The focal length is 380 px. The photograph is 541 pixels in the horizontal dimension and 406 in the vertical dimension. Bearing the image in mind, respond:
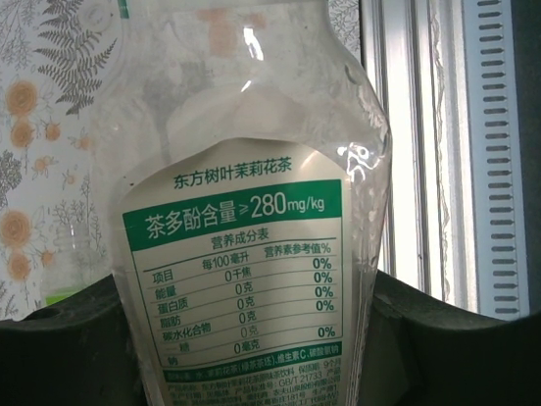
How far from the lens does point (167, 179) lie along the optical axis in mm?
65

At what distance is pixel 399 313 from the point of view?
77 millimetres

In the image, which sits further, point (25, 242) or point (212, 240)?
point (25, 242)

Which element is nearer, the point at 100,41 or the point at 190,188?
the point at 190,188

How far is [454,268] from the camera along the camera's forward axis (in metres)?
0.353

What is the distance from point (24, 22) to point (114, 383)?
48.6 cm

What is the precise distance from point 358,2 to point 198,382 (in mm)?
386

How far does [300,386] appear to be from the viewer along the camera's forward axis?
8.3 cm

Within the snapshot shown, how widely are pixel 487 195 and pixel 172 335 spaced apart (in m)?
0.350

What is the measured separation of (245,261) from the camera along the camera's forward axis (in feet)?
0.237

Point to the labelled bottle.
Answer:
(246,155)

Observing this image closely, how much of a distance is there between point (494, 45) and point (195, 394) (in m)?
0.394

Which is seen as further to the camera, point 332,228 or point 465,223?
point 465,223

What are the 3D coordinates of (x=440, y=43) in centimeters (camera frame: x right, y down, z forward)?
(15.7, -14.8, 35.8)

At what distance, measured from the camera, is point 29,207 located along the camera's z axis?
41.0 cm

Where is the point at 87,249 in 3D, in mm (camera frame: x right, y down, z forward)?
(-195, 50, 400)

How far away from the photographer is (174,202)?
6.6 cm

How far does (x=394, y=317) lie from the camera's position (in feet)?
0.245
